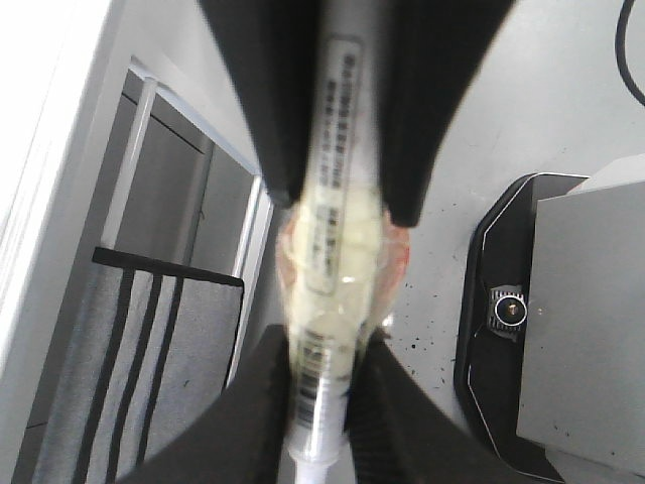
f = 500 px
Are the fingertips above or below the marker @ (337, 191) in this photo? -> In the photo, the fingertips are below the marker @ (337, 191).
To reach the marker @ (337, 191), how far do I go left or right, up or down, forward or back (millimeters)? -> Along the gripper's own axes, the marker @ (337, 191) is offset from the fingertips by 2 millimetres right, 49 millimetres up and 22 millimetres back.
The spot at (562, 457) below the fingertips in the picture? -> Yes.
